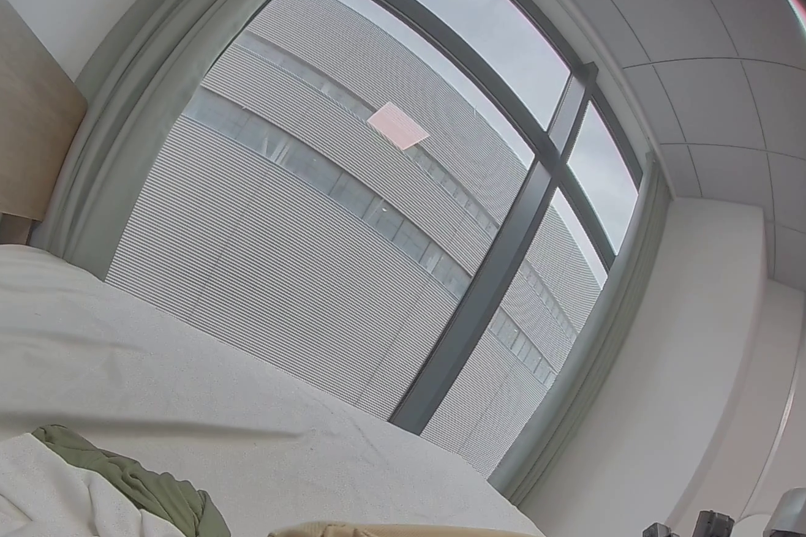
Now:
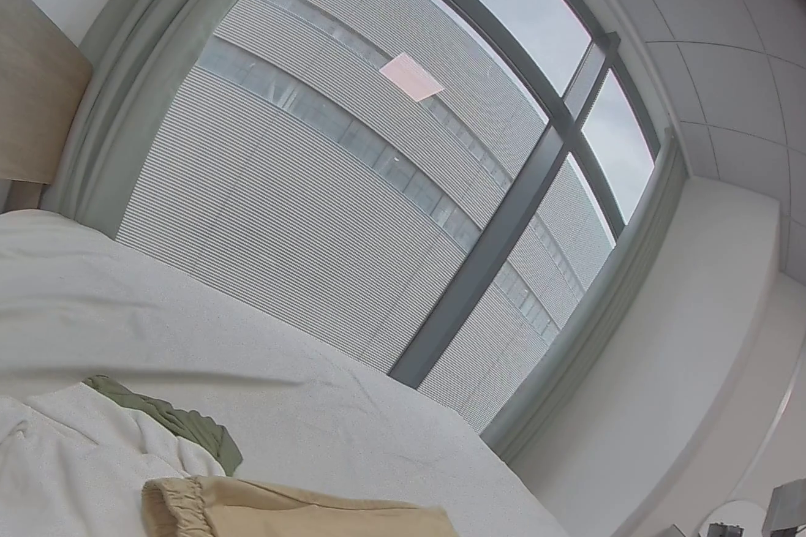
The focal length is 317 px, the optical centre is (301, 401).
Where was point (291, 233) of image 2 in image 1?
[287, 277]
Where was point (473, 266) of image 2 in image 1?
[471, 306]
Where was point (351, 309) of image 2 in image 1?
[349, 354]
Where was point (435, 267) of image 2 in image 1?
[433, 308]
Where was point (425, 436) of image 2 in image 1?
[436, 486]
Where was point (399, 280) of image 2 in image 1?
[397, 323]
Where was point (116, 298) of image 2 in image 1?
[95, 338]
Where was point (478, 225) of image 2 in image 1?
[467, 270]
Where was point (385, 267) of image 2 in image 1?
[383, 311]
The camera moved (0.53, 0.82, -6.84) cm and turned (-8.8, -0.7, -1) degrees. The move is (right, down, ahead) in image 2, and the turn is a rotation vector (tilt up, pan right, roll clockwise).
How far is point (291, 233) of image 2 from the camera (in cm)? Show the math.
In image 1: (287, 277)
Lens distortion: too large to triangulate
Depth ≈ 108.4 cm
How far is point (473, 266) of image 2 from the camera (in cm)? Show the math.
In image 1: (471, 306)
Lens distortion: too large to triangulate
Depth ≈ 127.7 cm
